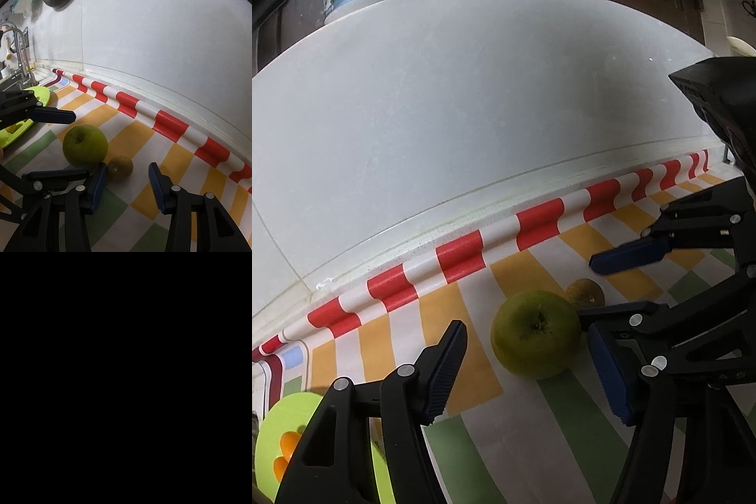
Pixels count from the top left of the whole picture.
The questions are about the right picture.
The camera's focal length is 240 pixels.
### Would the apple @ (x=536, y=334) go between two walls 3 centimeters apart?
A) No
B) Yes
A)

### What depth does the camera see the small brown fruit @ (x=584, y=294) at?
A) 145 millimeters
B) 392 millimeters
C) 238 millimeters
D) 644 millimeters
A)

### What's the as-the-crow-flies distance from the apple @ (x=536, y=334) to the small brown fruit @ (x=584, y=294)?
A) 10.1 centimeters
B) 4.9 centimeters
B)

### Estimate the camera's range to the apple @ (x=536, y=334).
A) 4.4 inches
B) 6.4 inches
A)

